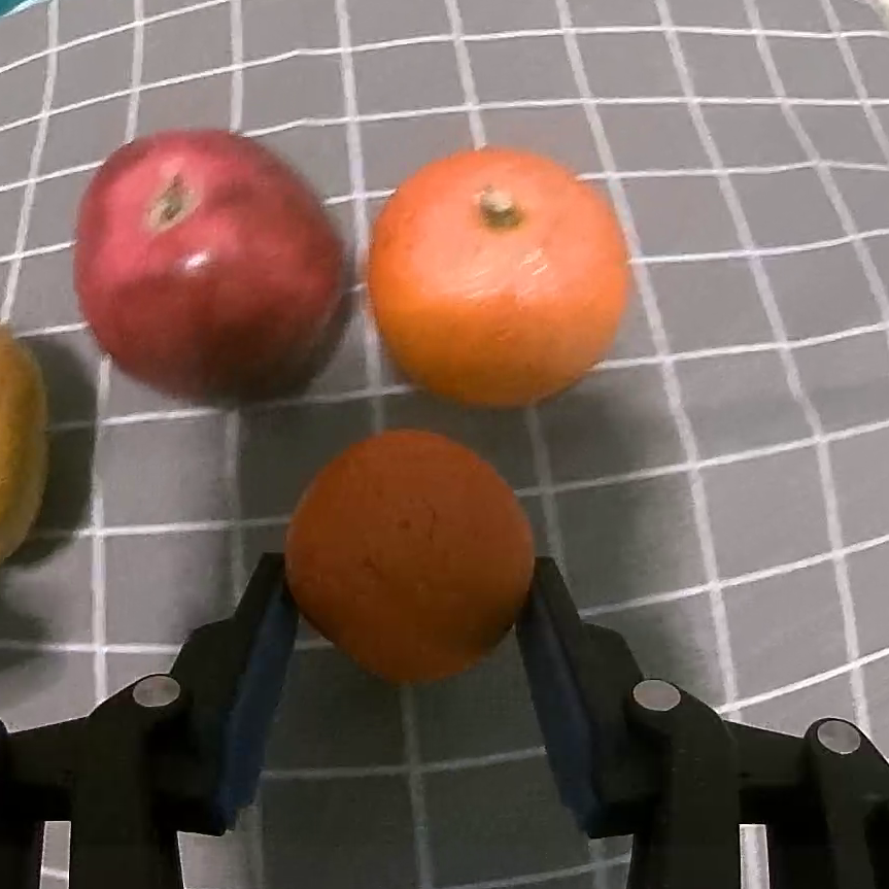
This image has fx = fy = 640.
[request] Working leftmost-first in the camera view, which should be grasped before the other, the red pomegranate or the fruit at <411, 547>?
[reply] the red pomegranate
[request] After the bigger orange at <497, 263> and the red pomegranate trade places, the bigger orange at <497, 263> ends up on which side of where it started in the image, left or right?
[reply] left
